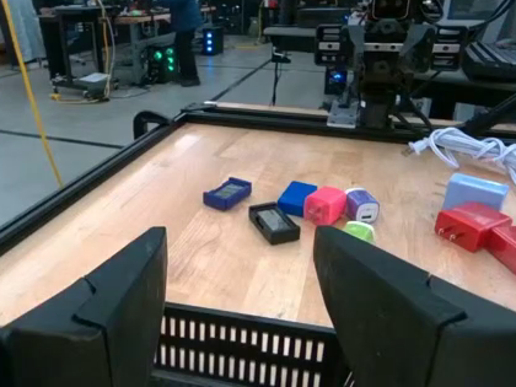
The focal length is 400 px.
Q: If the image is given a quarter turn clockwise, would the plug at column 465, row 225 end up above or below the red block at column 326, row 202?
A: below
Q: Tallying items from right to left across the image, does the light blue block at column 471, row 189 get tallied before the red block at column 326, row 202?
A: yes
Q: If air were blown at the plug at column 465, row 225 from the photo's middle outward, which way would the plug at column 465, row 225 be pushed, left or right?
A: right
